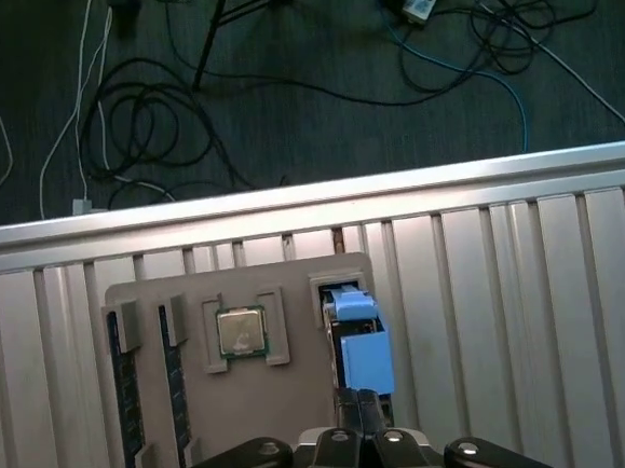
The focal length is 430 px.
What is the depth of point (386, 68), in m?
1.20
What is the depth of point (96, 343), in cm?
33.7
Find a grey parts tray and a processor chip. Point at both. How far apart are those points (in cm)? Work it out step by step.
Grey parts tray: pixel (207, 401), depth: about 33.0 cm
Processor chip: pixel (241, 324), depth: about 31.9 cm
Offset in the image plane: about 6.9 cm
Depth offset = 33.0 - 31.9 = 1.1 cm
Total distance = sqrt(offset in the image plane^2 + depth offset^2) = sqrt(6.9^2 + 1.1^2) = 7.0 cm
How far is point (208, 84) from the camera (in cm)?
119.2
